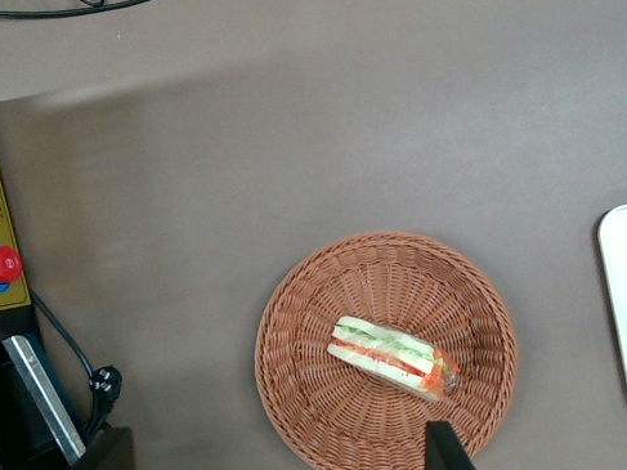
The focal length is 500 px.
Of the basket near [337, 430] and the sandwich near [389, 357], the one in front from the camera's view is the sandwich.
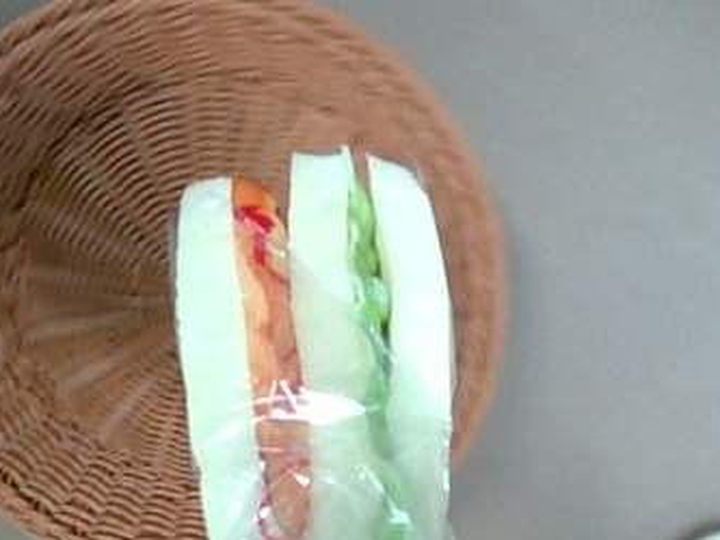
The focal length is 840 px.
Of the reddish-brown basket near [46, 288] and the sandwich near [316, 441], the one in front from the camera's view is the sandwich.
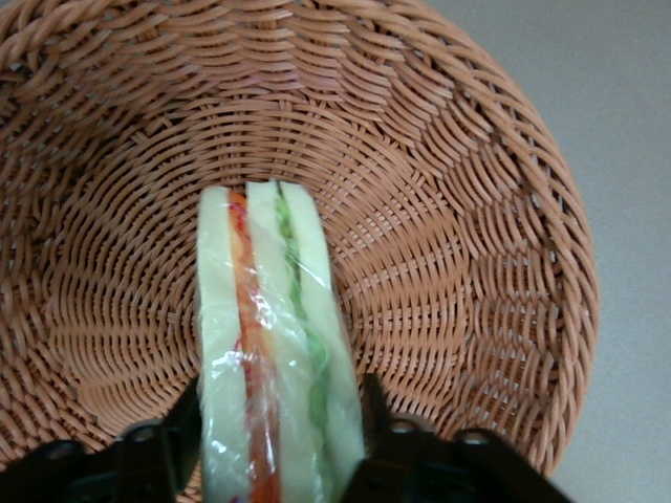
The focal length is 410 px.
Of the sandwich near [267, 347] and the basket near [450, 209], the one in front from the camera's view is the sandwich.
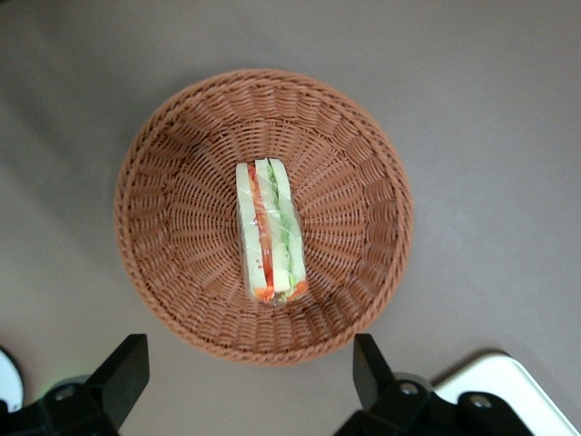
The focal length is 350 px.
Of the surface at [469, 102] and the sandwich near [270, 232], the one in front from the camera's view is the sandwich near [270, 232].
